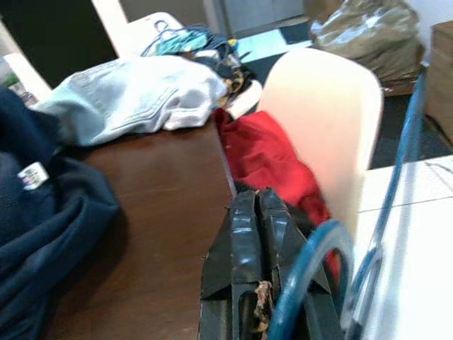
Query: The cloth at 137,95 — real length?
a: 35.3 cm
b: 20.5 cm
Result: b
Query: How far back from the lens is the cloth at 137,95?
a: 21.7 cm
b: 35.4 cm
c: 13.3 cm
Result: b
